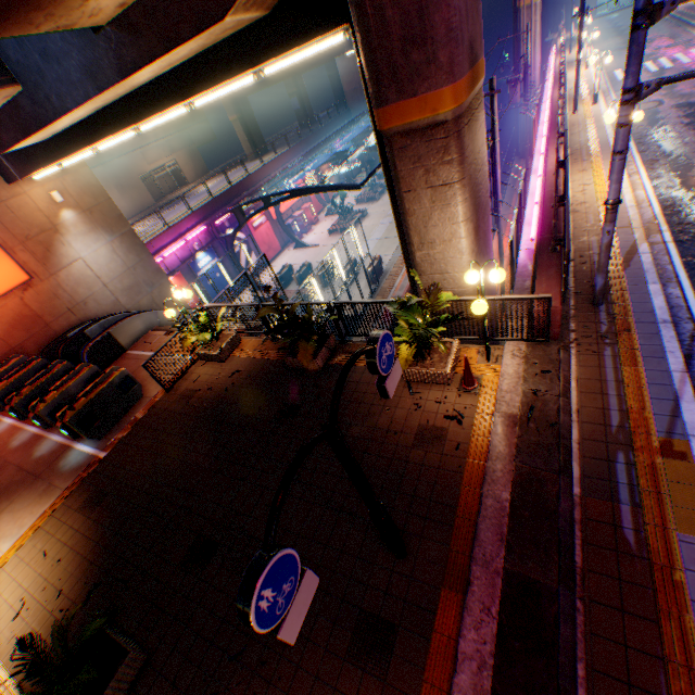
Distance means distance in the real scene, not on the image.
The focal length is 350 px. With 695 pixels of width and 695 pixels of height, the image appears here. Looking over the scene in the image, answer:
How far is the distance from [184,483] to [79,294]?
13177 mm

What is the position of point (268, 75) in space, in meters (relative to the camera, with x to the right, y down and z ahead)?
(-8.13, -28.08, 35.88)

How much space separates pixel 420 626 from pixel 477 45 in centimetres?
973

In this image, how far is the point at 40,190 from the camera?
1458 cm

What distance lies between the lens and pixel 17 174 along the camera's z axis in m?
13.0

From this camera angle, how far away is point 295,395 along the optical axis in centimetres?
866

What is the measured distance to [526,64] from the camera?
81.2 feet

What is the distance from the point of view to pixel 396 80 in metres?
5.73

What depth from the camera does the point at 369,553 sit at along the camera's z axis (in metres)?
5.41

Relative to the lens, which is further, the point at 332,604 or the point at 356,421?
the point at 356,421

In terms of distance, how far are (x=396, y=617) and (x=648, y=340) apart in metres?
6.88

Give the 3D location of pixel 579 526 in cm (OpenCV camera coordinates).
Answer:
(332, 256, 498)

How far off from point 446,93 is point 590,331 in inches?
219

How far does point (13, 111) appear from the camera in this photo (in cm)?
886

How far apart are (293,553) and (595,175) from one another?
15921 millimetres

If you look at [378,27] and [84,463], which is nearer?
[378,27]

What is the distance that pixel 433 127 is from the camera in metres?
6.09

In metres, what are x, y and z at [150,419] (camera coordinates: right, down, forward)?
(-5.57, 2.04, 9.82)

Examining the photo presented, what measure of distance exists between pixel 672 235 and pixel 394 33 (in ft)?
29.9

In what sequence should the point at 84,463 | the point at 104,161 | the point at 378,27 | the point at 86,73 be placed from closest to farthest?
the point at 378,27
the point at 86,73
the point at 84,463
the point at 104,161

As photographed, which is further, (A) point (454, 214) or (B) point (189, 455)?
(B) point (189, 455)

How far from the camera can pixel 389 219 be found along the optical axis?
31.9 meters

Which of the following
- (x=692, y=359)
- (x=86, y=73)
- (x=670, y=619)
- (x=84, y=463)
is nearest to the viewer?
(x=670, y=619)
